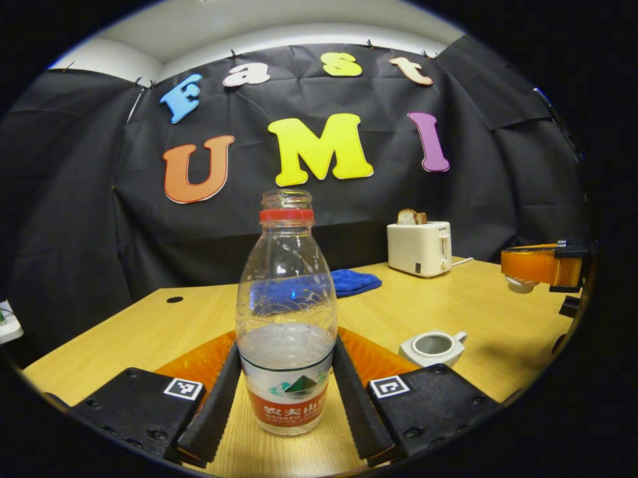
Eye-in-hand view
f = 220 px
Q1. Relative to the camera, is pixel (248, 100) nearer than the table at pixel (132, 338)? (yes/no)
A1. no

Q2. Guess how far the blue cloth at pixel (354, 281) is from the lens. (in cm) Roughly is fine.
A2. About 50 cm.

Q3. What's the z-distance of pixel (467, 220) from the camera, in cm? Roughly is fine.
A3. Looks like 63 cm.

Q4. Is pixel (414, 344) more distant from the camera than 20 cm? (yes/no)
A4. no

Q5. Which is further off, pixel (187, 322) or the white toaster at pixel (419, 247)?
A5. That's the white toaster at pixel (419, 247).

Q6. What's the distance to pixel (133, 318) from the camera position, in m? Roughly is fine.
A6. 0.31 m or so.

